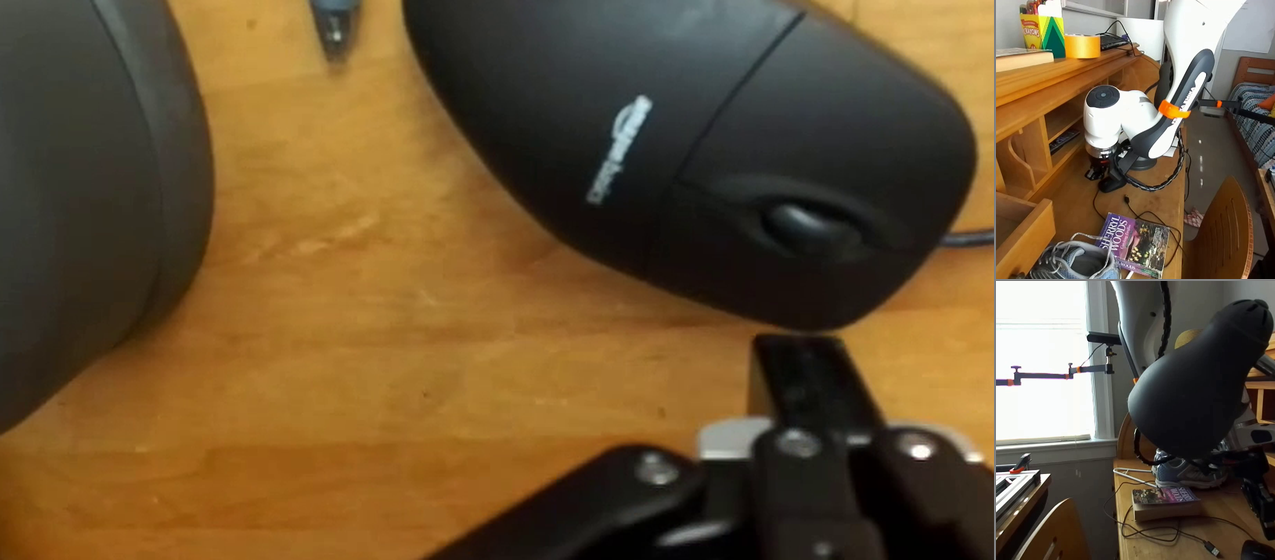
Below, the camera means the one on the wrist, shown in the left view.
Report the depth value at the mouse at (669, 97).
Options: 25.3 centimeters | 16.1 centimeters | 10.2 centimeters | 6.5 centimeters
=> 16.1 centimeters
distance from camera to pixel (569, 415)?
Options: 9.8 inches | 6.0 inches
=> 9.8 inches
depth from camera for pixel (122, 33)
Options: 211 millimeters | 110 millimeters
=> 211 millimeters
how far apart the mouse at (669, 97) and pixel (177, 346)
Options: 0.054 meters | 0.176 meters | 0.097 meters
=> 0.176 meters
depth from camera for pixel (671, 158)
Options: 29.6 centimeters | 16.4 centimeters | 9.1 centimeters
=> 16.4 centimeters
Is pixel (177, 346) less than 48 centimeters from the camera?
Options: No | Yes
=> Yes
